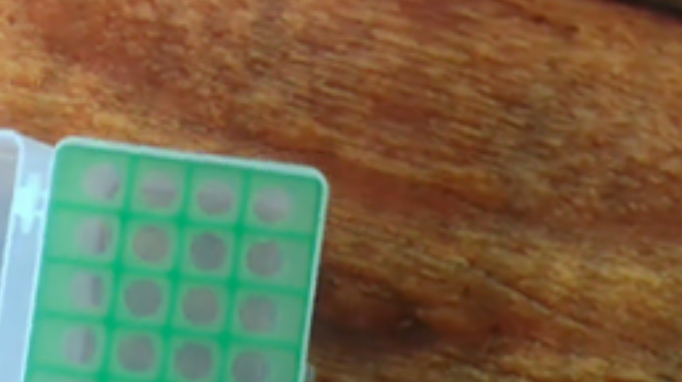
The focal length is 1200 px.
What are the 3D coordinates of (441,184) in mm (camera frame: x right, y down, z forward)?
(42, -3, 514)

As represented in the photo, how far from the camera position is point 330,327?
503mm

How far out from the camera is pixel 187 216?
36.1 centimetres

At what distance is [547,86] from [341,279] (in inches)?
4.72

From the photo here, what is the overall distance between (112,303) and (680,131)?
0.278 metres

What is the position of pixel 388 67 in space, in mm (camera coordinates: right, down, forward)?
(20, -52, 513)

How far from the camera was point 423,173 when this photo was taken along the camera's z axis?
513mm

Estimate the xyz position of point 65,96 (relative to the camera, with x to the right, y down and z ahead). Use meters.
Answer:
(-0.115, -0.040, 0.493)

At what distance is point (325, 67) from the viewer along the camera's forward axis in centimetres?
50.9

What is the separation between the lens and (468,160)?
1.693ft

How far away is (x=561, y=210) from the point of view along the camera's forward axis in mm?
520

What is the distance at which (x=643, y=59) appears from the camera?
0.529 metres

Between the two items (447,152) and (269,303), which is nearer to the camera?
(269,303)

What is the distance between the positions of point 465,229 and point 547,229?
0.114 feet

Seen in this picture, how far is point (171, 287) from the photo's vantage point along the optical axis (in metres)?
0.359

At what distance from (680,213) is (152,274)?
26.0cm

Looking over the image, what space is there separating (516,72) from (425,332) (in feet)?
0.381

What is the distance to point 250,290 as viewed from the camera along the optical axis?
0.363 m

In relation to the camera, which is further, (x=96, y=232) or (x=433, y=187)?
(x=433, y=187)

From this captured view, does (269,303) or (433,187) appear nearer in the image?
(269,303)

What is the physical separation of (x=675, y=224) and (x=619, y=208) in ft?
0.079
